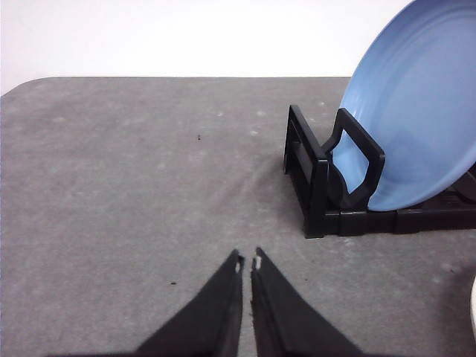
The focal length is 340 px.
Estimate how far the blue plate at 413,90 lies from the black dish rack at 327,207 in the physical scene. approx. 14.0 centimetres
